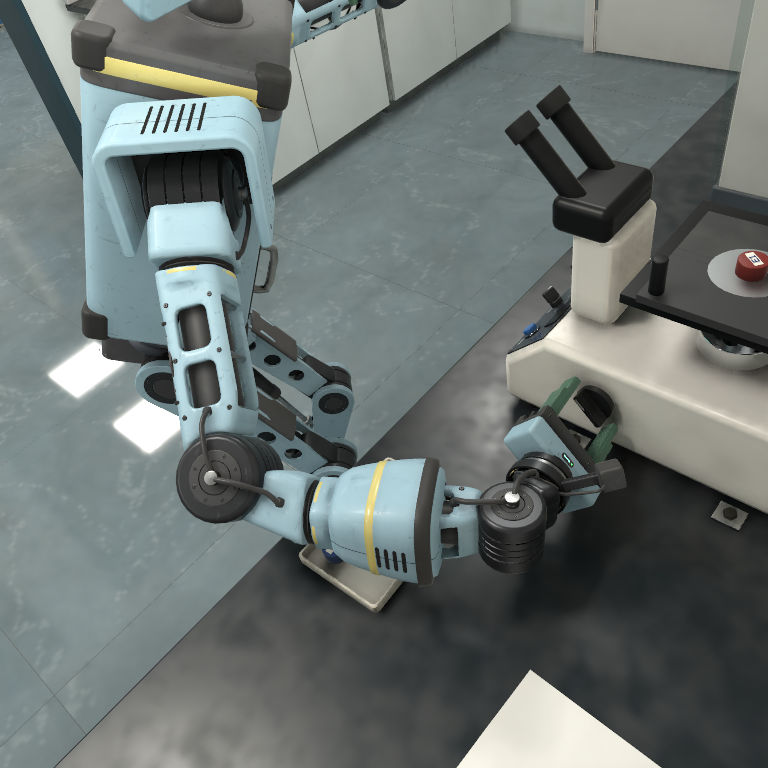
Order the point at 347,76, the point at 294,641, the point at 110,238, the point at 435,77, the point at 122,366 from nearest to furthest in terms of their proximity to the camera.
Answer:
the point at 294,641 → the point at 110,238 → the point at 122,366 → the point at 347,76 → the point at 435,77

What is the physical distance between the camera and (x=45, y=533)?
6.652ft

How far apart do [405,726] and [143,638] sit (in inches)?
48.21

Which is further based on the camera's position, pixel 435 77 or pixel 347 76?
pixel 435 77

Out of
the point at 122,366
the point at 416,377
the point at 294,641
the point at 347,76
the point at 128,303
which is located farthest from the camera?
the point at 347,76

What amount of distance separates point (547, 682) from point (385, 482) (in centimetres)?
26.5

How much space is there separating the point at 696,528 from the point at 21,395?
2.300 meters

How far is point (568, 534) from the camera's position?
2.779ft

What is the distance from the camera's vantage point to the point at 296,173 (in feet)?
10.529

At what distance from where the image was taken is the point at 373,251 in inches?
107.25

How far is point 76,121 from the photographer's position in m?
2.975

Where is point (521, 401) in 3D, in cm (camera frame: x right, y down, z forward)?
(19.3, 2.5, 100.2)

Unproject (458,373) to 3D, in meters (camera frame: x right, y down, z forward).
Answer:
(0.110, -0.016, 1.059)

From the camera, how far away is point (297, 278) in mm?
2681

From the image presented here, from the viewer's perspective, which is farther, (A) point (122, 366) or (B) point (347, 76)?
(B) point (347, 76)

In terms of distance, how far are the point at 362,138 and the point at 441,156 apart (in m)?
0.452

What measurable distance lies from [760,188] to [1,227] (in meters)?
3.284

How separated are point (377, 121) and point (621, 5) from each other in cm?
126.7

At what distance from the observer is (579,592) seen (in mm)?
795

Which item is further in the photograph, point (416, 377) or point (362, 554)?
point (416, 377)

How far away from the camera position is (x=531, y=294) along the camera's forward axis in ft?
3.792

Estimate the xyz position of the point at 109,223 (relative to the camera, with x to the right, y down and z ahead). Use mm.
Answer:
(-367, -215, 956)

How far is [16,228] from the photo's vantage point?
129.85 inches
